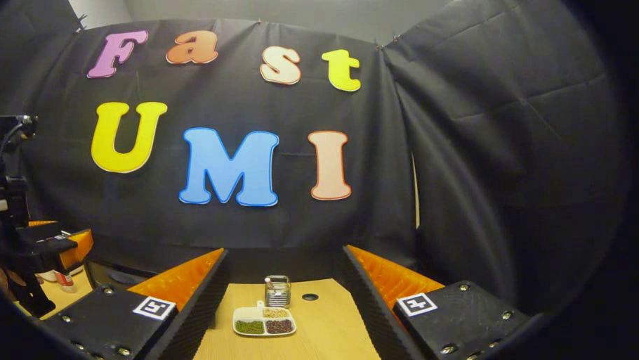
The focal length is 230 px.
> what is distance between point column 256, row 157 and the metal holder at pixel column 276, row 291
Answer in centimeters. Number only.
52
> Can you tell how far the metal holder at pixel column 276, row 291 is from the camera? Answer in centimeters. Number only.
59
> How much distance lies between point column 205, row 157 and point column 432, row 41, point to point? Answer in centimeters. Number only.
123
> Need depth of point column 256, row 157 from the camera. Answer in centimeters. Number only.
77
> Based on this photo, what's the distance between point column 252, row 287 and point column 231, row 125? Answer in centimeters. Number only.
67
